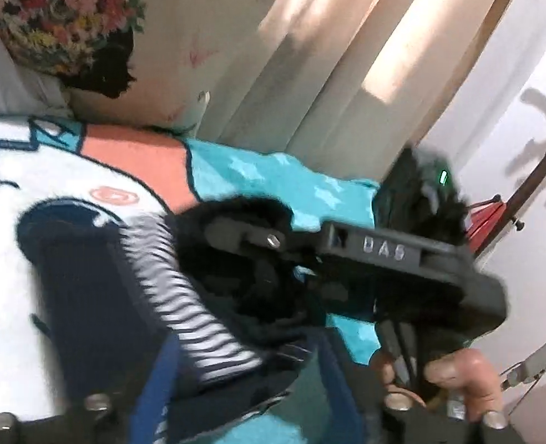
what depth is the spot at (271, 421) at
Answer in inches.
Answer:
7.8
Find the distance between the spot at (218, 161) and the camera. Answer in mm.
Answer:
433
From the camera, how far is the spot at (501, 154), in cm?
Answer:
99.7
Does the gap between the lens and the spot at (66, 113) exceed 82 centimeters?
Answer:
no
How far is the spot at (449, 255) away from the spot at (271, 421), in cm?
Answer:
15.3
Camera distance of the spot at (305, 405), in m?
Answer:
0.223
